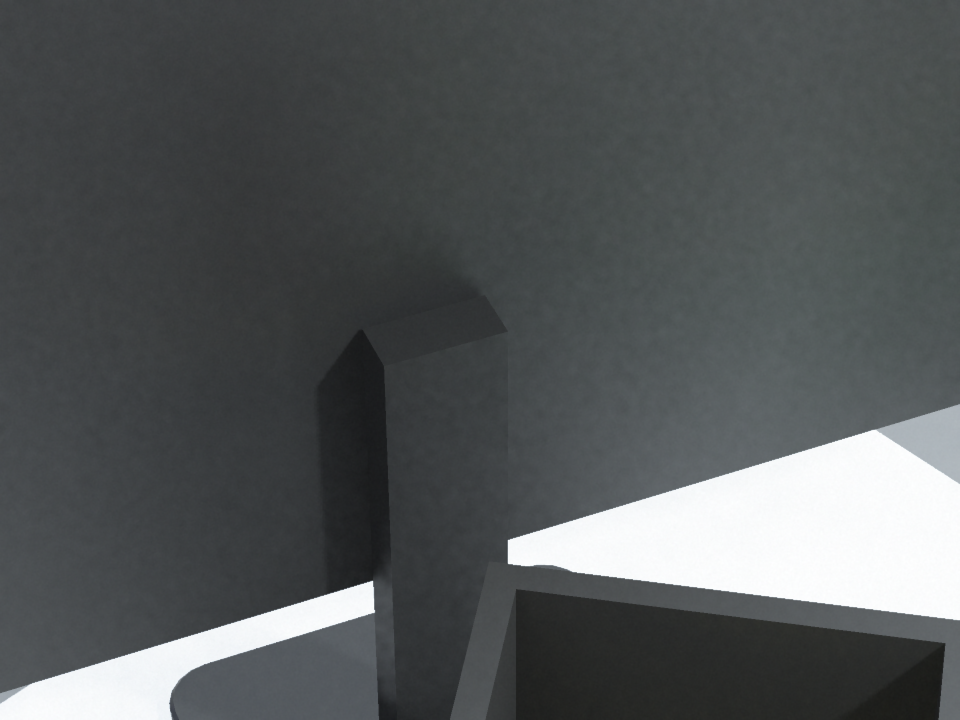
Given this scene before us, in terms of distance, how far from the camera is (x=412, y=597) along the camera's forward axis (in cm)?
133.9

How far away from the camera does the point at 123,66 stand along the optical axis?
3.705 ft

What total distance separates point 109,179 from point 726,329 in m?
0.319

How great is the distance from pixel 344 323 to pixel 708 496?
38.1 cm

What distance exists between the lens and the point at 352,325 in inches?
49.54

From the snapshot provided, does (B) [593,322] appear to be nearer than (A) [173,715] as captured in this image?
Yes

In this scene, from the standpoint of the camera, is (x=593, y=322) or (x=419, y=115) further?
(x=593, y=322)

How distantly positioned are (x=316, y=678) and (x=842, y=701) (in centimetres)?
32.8

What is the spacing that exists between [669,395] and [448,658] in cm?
15.5

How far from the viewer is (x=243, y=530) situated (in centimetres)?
130.9

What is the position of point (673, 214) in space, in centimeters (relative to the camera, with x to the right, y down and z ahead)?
(8.2, -6.2, 129.1)

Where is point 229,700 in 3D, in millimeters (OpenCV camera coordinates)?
(-121, 164, 1467)

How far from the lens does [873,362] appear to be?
1403 mm

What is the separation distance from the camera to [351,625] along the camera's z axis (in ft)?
4.932

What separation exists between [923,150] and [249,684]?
421 mm

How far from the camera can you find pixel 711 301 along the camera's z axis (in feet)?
4.377

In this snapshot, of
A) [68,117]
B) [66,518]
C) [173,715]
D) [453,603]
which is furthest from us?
[173,715]

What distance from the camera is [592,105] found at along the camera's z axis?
1.234 meters

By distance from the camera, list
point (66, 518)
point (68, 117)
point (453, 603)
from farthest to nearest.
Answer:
1. point (453, 603)
2. point (66, 518)
3. point (68, 117)

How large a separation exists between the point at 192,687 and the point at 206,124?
1.313 ft

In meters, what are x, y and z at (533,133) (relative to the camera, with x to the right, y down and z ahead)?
(0.022, -0.092, 1.231)

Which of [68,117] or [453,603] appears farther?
[453,603]

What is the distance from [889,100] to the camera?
51.13 inches
